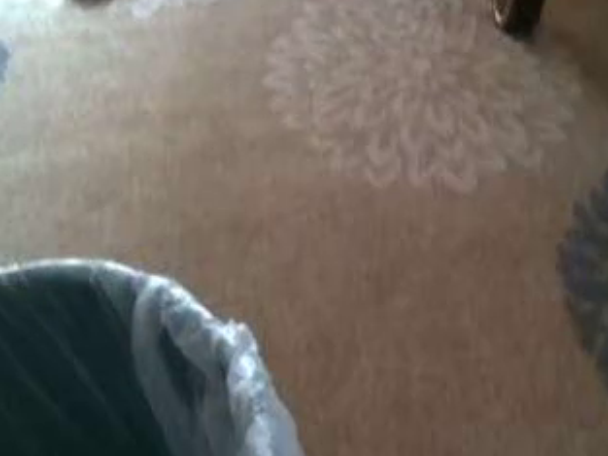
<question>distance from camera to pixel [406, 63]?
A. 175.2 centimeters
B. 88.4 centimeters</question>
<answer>B</answer>
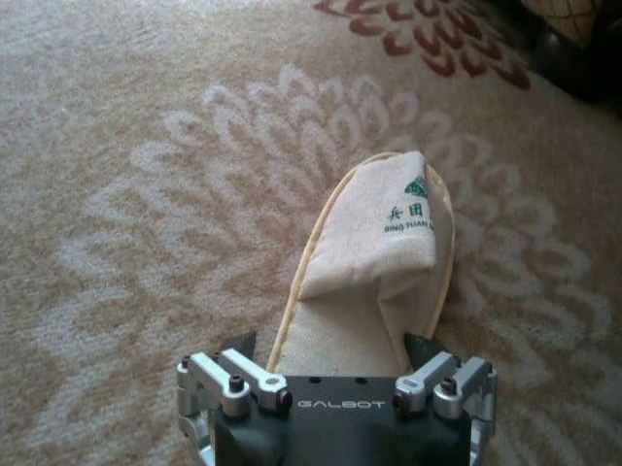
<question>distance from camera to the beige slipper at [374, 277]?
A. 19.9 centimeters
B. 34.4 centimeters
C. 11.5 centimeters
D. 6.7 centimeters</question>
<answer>A</answer>
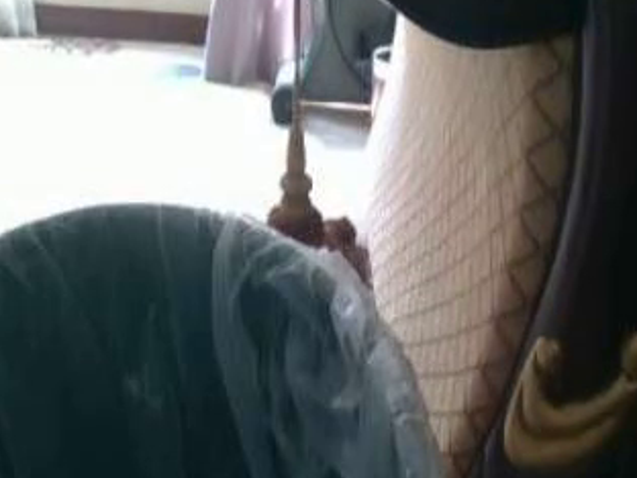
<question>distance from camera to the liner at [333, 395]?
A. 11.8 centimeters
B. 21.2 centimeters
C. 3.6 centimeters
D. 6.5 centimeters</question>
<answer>B</answer>
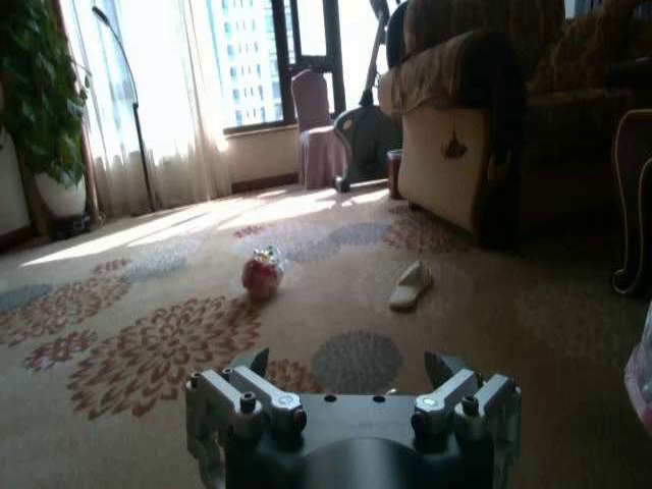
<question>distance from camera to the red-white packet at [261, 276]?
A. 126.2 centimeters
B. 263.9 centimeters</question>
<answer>A</answer>
